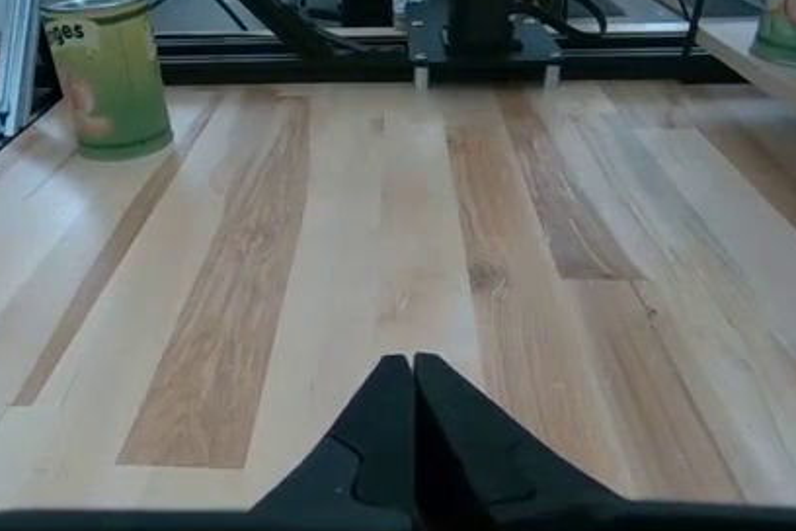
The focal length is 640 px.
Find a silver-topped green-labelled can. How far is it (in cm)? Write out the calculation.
Pixel: (96, 22)
Edge pixels: (62, 81), (156, 64)
Size in the image = √((156 - 62)² + (81 - 64)²) = 96 px
True size ≈ 6.1 cm
Distance from the camera = focal length × true size / size in the image = 640 × 6.1 / 96 = 40.7 cm
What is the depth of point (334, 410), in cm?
24.3
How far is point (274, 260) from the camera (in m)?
0.33
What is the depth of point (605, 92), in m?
0.51
